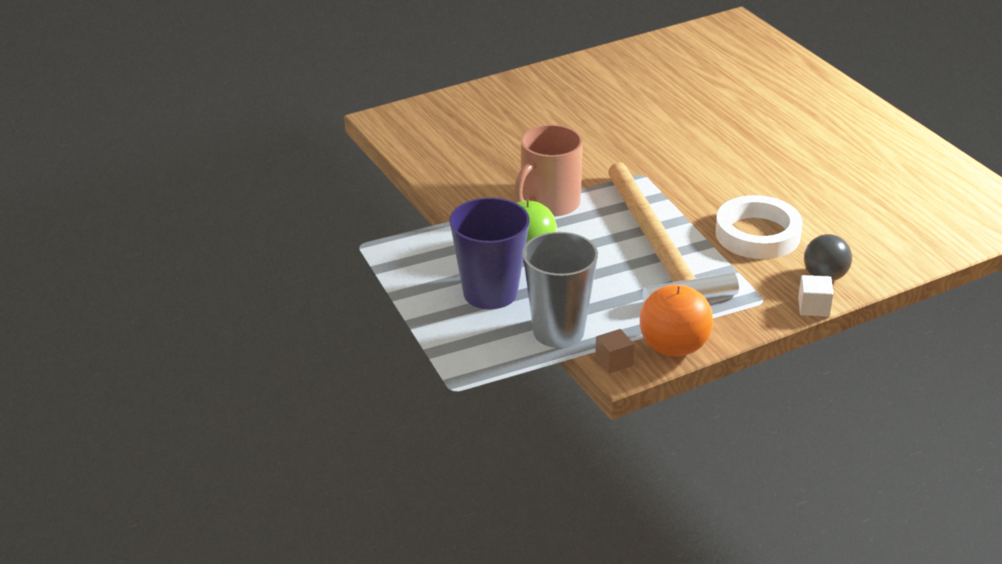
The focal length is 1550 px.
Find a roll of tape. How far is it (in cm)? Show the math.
Pixel: (756, 242)
Edge pixels: (716, 223), (800, 231)
Apparent size = √((800 − 716)² + (231 − 223)²) = 84 px
Physical size ≈ 10.1 cm
Distance = focal length × physical size ÷ apparent size = 1550 × 10.1 ÷ 84 = 186.4 cm
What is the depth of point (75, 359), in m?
2.855
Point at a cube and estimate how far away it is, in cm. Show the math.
Pixel: (815, 295)
Edge pixels: (814, 316), (816, 276)
Apparent size = √((816 − 814)² + (316 − 276)²) = 40 px
Physical size ≈ 4.5 cm
Distance = focal length × physical size ÷ apparent size = 1550 × 4.5 ÷ 40 = 174.4 cm
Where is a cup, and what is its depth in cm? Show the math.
Pixel: (489, 260)
Edge pixels: (485, 198), (505, 306)
Apparent size = √((505 − 485)² + (306 − 198)²) = 110 px
Physical size ≈ 12.9 cm
Distance = focal length × physical size ÷ apparent size = 1550 × 12.9 ÷ 110 = 181.8 cm
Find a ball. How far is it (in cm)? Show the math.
Pixel: (828, 257)
Edge pixels: (804, 250), (851, 262)
Apparent size = √((851 − 804)² + (262 − 250)²) = 49 px
Physical size ≈ 5.5 cm
Distance = focal length × physical size ÷ apparent size = 1550 × 5.5 ÷ 49 = 174.0 cm
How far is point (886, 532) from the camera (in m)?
2.490
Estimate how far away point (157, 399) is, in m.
2.764
